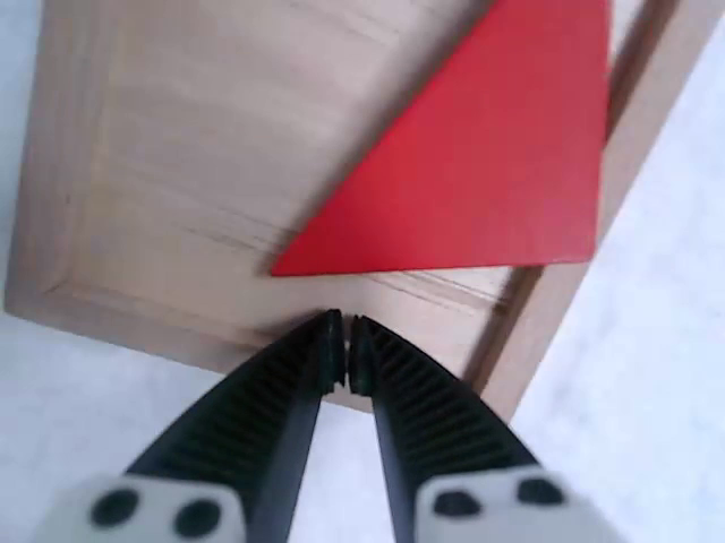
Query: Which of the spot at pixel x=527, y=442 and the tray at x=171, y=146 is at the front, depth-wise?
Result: tray at x=171, y=146
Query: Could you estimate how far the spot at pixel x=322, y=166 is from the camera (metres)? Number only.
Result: 0.116
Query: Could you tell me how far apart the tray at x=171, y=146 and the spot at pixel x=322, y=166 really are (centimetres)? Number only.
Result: 3.3
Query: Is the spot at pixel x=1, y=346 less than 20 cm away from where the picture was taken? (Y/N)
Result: Y
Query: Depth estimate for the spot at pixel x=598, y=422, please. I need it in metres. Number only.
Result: 0.136
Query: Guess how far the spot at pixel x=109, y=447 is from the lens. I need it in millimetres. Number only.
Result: 132
